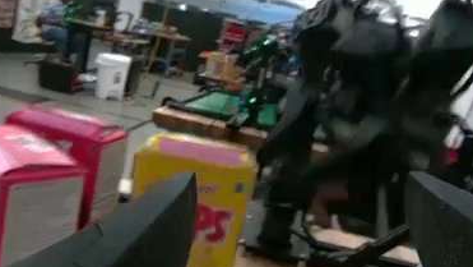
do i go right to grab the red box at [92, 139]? no
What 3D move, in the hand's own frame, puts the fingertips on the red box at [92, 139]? 5.0 in left; 2.0 in down; 6.1 in forward
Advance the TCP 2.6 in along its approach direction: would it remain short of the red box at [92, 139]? yes
